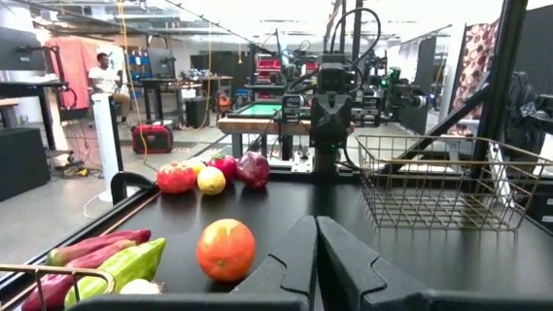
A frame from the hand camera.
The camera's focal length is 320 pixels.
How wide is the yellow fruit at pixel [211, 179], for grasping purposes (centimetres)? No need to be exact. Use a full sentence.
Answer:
The real width of the yellow fruit at pixel [211, 179] is roughly 6 centimetres.
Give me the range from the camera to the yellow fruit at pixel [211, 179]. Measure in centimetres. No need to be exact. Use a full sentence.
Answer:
From the viewpoint of this photo, the yellow fruit at pixel [211, 179] is 65 centimetres away.
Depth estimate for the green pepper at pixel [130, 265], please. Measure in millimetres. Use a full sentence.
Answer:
The camera is separated from the green pepper at pixel [130, 265] by 346 millimetres.
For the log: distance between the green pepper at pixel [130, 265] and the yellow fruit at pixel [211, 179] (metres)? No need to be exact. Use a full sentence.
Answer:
The distance from the green pepper at pixel [130, 265] to the yellow fruit at pixel [211, 179] is 0.32 metres.
